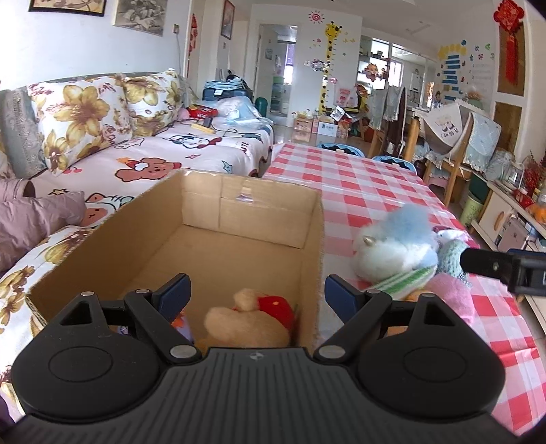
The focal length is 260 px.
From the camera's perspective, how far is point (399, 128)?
6.045 feet

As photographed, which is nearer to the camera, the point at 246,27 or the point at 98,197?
the point at 98,197

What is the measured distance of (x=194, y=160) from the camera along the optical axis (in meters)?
0.96

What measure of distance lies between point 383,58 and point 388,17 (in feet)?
3.80

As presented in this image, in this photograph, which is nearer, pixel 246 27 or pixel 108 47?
pixel 108 47

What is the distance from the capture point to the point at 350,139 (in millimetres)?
3853

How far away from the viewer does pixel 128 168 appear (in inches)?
33.67

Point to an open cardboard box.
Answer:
(218, 235)

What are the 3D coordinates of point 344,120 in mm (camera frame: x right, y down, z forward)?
(1376, -1553, 3759)

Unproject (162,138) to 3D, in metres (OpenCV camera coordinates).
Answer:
(-0.507, -0.408, 1.214)

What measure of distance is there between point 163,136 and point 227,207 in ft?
3.73

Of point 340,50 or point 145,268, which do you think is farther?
point 340,50

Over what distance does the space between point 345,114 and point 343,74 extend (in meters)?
0.70

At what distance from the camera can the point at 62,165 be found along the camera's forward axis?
2.371 feet

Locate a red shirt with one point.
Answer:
(277, 309)

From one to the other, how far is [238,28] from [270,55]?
113.4cm

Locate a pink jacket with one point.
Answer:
(31, 221)

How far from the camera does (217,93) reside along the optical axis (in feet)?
6.04

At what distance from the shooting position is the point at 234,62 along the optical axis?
11.080ft

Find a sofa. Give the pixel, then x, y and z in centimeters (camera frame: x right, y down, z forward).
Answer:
(143, 161), at (-47.1, -22.5, 94.1)

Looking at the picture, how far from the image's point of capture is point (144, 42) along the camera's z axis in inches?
52.25
